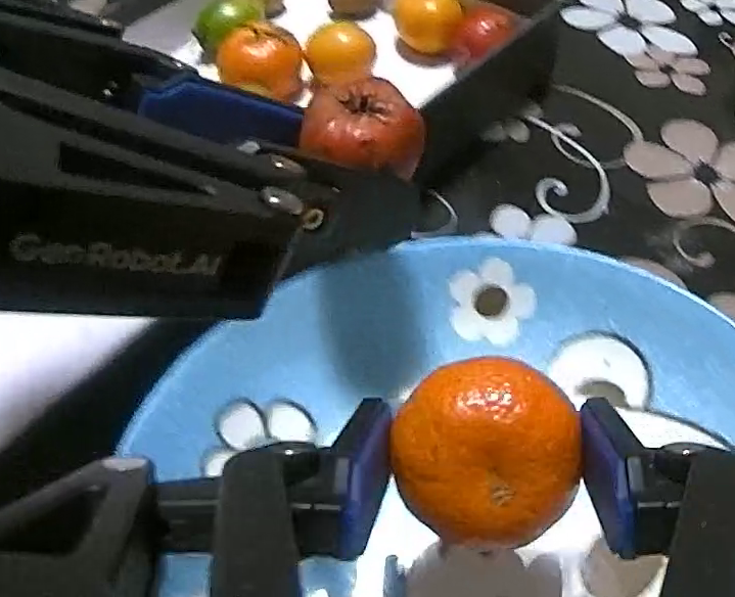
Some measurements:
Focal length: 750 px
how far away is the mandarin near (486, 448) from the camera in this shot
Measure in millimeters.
133 mm from the camera.
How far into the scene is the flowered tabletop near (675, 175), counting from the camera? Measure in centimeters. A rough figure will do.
The depth is 31 cm.
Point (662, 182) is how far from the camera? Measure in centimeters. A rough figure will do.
About 30 cm.
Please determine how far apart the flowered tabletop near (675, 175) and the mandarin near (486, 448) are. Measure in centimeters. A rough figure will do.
Best guess: 22 cm.
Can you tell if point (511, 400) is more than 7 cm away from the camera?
Yes
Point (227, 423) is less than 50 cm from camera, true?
Yes
